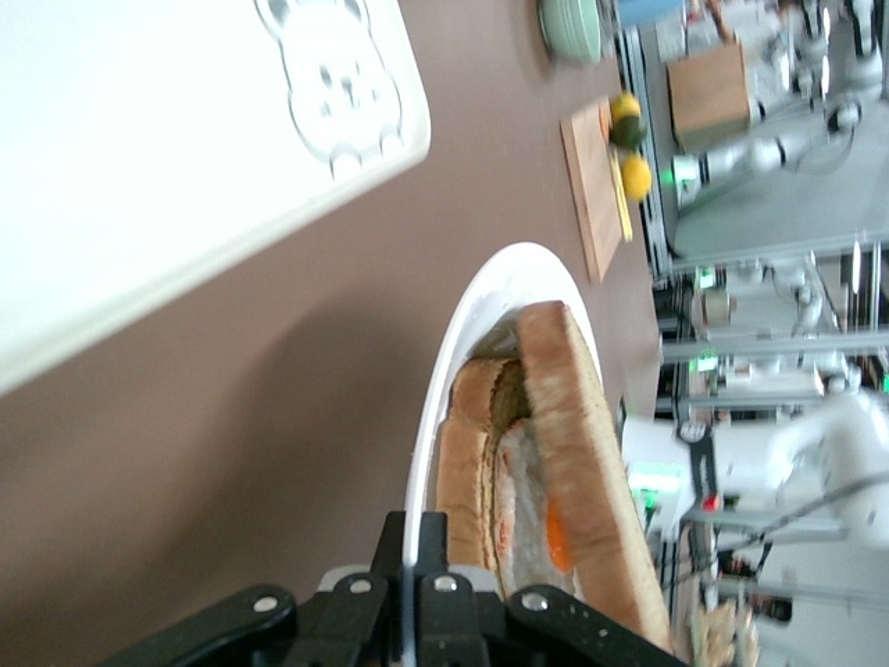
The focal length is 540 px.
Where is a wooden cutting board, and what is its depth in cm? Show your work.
Location: (600, 202)
Opposite edges: (583, 108), (610, 260)
Apparent size = sqrt((610 - 583)^2 + (260 - 108)^2) = 154 px
True size ≈ 24.4 cm
Distance = focal length * true size / apparent size = 540 * 24.4 / 154 = 85.6 cm
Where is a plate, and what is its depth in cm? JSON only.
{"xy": [522, 277], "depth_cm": 22.0}
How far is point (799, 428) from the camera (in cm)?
79.4
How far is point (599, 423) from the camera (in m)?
0.192
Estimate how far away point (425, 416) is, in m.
0.149
